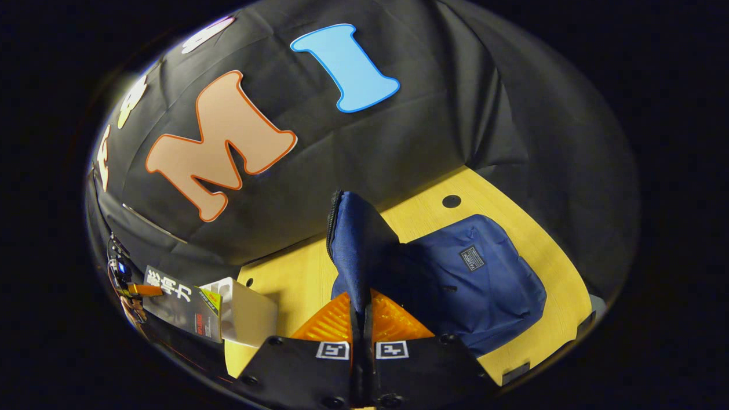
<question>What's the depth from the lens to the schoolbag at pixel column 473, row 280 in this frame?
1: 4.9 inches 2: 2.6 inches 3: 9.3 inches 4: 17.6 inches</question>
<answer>3</answer>
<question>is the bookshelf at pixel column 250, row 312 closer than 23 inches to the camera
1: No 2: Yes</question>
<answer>2</answer>
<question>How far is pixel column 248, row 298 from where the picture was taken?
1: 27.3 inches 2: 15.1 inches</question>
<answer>2</answer>
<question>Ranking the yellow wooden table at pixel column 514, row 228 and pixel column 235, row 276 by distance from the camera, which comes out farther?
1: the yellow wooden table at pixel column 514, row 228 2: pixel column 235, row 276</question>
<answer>2</answer>
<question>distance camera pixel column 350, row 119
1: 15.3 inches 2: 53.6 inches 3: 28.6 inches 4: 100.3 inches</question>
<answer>1</answer>
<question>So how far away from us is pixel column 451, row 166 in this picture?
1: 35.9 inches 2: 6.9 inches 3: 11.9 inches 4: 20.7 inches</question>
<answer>4</answer>
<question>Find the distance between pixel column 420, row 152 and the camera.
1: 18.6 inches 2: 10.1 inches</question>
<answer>1</answer>
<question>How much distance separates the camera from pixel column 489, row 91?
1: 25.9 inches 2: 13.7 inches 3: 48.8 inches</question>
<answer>2</answer>
